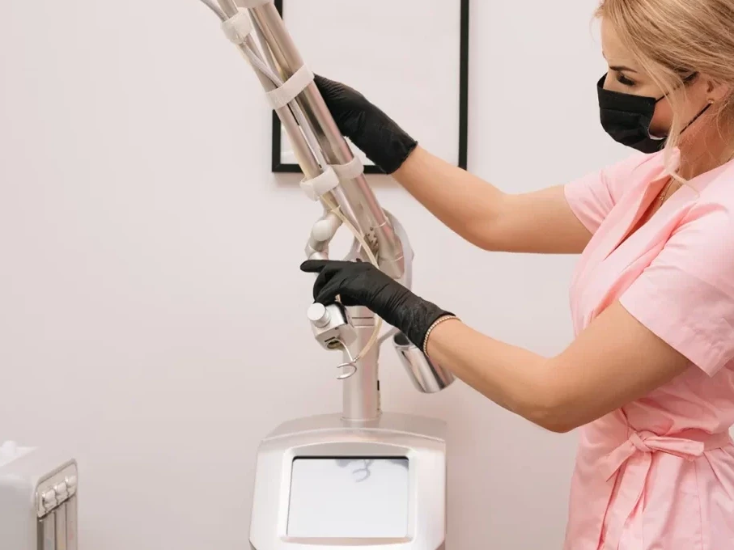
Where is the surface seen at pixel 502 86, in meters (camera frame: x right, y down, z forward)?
(0.22, -0.31, 1.49)

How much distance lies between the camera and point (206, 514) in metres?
1.54

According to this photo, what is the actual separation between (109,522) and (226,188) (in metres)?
0.59

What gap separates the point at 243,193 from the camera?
1511mm

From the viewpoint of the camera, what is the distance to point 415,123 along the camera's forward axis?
4.84ft

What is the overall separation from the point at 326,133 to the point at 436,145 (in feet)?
1.19

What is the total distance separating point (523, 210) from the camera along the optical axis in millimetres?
1311

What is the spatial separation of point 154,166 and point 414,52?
18.1 inches

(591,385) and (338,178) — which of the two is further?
(338,178)

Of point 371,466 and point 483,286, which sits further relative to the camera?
point 483,286

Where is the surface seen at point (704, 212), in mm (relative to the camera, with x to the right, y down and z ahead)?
(366, -68, 971)

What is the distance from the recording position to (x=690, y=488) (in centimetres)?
102

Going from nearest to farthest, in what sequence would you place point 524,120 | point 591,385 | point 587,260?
point 591,385 < point 587,260 < point 524,120

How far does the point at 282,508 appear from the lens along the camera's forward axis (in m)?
1.14

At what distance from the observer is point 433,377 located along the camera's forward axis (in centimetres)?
121

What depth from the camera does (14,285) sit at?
1.54m

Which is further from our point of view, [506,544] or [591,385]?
[506,544]

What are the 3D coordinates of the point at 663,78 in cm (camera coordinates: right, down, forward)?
(33, -22, 98)

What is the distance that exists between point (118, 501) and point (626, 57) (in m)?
1.07

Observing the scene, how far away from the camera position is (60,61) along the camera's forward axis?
4.98 ft

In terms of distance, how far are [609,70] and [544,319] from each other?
0.54 m

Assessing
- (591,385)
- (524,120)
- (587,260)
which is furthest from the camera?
(524,120)

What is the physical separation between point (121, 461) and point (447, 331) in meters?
0.74
